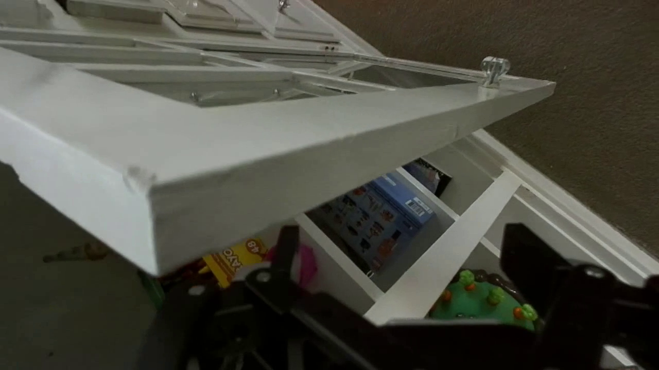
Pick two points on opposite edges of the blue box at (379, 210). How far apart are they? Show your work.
Real size ≈ 15.6 cm
Edges: (346, 243), (405, 185)
Apparent size = √((405 − 346)² + (243 − 185)²) = 83 px
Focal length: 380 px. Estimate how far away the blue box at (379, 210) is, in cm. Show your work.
Distance = focal length × real size / apparent size = 380 × 15.6 / 83 = 71.4 cm
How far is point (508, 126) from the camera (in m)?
0.925
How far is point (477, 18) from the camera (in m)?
0.903
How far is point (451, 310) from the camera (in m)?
0.627
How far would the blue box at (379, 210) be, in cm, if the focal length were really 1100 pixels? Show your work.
Distance = focal length × real size / apparent size = 1100 × 15.6 / 83 = 206.7 cm
